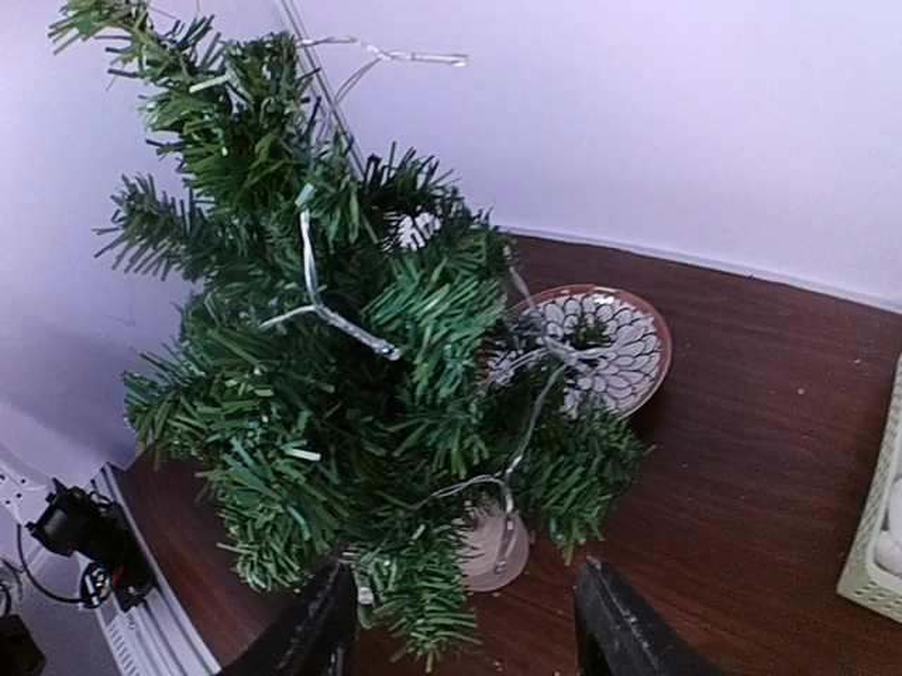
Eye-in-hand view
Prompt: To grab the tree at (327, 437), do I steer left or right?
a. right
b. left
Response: b

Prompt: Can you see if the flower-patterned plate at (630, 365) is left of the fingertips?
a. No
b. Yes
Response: a

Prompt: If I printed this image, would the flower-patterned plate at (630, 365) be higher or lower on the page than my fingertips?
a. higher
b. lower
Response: a

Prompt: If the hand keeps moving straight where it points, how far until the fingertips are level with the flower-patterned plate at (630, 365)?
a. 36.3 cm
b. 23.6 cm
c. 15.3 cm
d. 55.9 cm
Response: a

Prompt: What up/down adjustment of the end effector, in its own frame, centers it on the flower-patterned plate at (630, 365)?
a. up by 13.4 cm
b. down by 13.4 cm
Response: b

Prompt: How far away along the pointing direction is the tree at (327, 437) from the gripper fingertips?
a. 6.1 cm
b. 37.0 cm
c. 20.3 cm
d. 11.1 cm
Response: a

